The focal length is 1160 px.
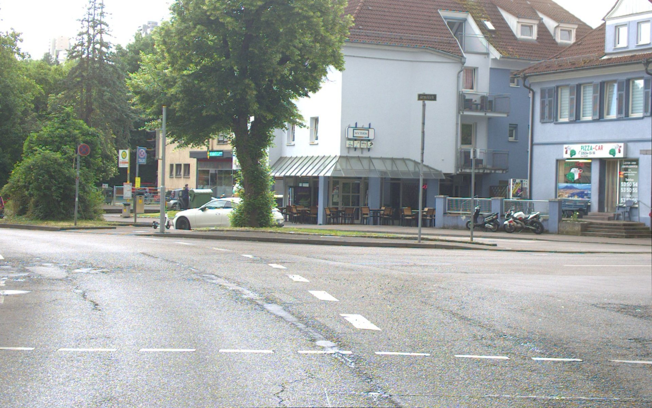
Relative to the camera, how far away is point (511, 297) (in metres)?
17.2

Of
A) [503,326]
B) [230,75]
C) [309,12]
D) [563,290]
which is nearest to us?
[503,326]

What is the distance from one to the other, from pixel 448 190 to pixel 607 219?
11261mm

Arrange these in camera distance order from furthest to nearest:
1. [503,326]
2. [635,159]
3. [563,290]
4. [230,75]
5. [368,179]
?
[368,179] > [635,159] > [230,75] > [563,290] > [503,326]

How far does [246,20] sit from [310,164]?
2274 cm

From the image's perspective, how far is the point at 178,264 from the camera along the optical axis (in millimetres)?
21833

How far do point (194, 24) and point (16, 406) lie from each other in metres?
28.7

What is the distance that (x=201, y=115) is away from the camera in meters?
38.9

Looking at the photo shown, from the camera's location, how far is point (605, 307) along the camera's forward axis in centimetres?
1624

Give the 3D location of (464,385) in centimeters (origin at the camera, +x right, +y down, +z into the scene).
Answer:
(110, 143, 905)

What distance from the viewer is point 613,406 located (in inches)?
327

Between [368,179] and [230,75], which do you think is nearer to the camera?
[230,75]

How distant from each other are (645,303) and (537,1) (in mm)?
50075

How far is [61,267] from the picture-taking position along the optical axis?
2051cm

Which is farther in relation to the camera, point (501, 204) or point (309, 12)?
point (501, 204)

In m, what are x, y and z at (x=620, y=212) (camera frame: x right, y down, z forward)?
(12.78, 0.55, 50.10)

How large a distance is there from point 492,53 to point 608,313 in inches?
1815

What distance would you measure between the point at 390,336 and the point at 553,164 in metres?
43.4

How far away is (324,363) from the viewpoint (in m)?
9.93

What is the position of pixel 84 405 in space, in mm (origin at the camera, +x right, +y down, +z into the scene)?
(-1633, 1391, 7931)

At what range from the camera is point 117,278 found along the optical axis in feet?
60.4

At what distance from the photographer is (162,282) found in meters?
17.9

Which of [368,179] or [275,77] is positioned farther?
[368,179]
